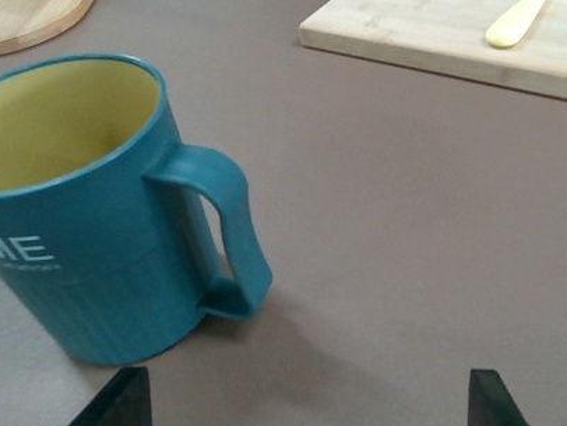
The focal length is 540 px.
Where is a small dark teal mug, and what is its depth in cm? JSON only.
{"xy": [120, 225], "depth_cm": 17.2}
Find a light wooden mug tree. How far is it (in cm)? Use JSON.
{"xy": [24, 4], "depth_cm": 48.9}
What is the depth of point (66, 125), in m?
0.221
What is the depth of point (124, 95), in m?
0.212
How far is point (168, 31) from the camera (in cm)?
44.5
